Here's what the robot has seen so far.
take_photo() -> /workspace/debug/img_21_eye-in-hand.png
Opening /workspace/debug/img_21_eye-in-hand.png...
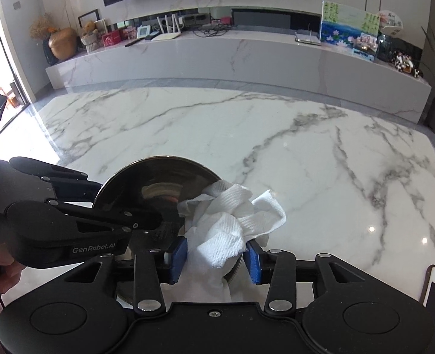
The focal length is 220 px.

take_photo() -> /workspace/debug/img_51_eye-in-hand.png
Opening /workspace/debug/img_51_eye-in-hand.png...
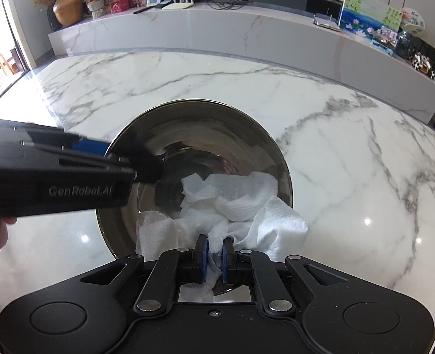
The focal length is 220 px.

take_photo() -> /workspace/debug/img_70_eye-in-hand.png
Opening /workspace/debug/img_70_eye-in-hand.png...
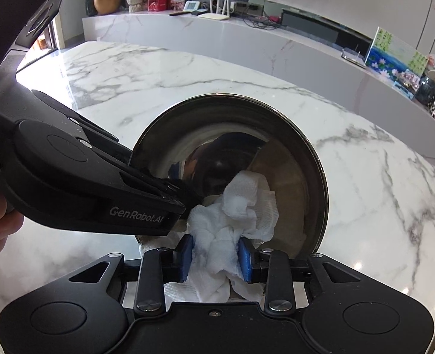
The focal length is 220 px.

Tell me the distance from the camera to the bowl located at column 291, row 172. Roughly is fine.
12cm

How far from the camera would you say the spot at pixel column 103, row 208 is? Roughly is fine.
7cm

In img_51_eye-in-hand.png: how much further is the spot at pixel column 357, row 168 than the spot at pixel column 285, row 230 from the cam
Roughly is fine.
13cm

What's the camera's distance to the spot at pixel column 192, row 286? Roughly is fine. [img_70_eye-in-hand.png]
12cm

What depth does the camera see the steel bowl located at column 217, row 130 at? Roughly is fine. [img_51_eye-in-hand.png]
15cm

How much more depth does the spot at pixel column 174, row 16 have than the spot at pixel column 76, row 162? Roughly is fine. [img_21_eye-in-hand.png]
93cm

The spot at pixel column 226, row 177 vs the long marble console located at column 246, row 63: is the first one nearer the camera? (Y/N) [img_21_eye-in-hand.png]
Y

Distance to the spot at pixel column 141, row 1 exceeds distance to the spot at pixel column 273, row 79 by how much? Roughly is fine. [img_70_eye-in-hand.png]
106cm

